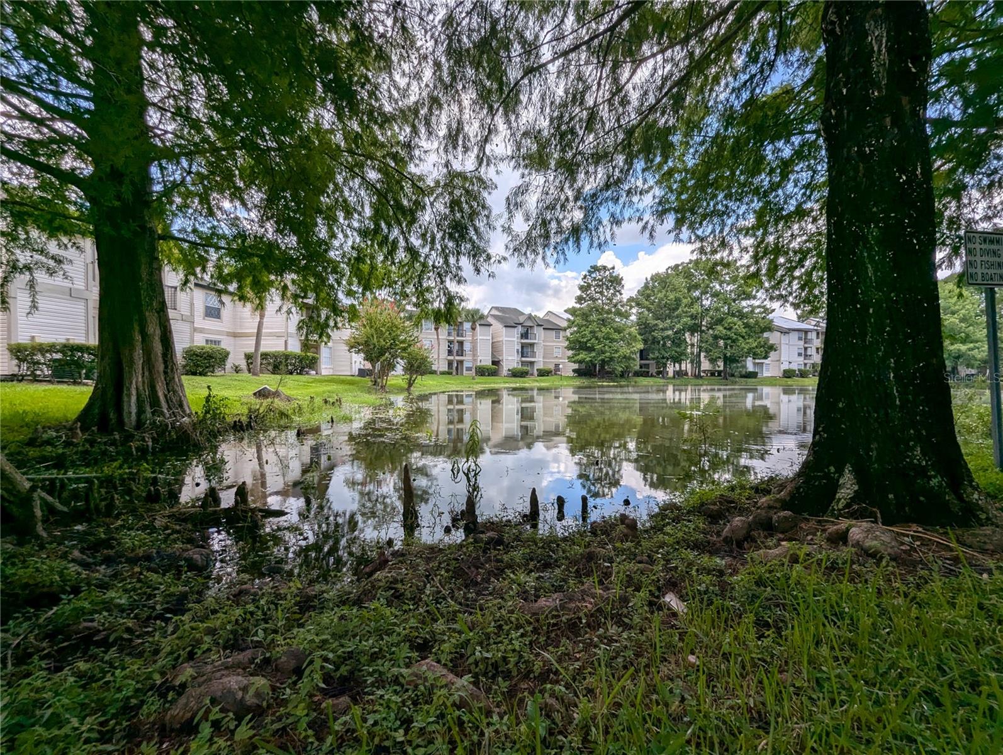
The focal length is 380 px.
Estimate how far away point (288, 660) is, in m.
1.78
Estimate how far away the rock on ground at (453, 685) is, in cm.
157.9
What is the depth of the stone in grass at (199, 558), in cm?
308.6
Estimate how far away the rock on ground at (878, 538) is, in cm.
246.7
